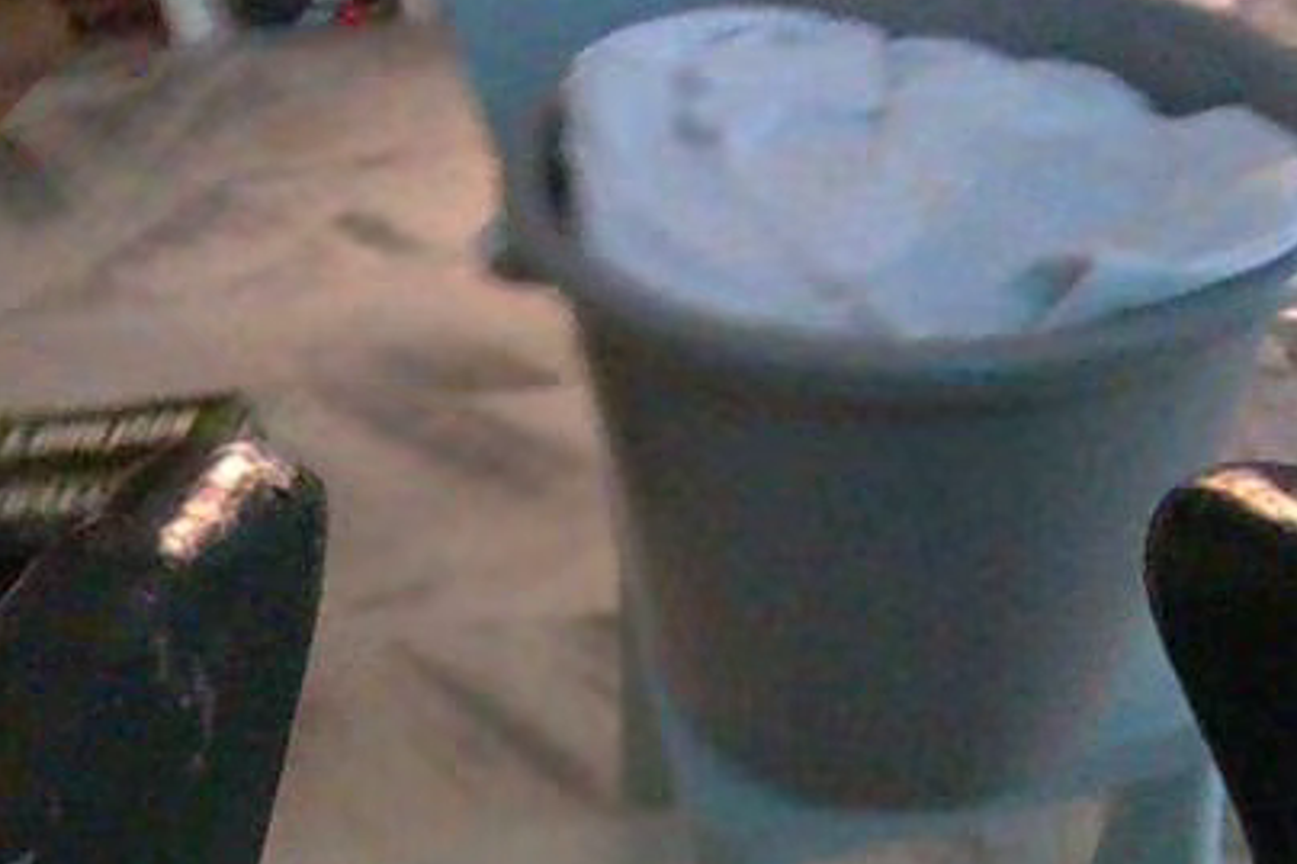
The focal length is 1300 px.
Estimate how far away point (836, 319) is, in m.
0.406
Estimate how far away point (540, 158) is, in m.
0.497
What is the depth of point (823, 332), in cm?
38.5
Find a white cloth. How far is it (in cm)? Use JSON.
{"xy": [784, 165], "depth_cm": 48.6}
